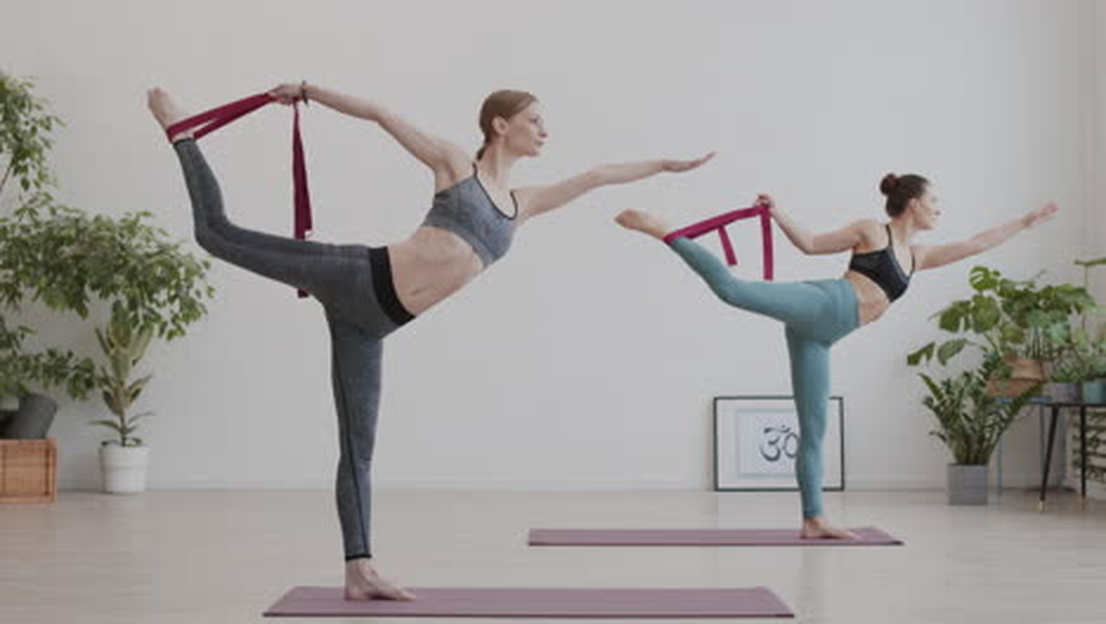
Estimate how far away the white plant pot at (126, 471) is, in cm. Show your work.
Opposite edges: (115, 442), (115, 494)
Actual size ≈ 27.6 cm
Apparent size = 494 − 442 = 52 px
Focal length ≈ 1320 px
Distance from the camera = focal length × actual size ÷ apparent size = 1320 × 27.6 ÷ 52 = 700.6 cm
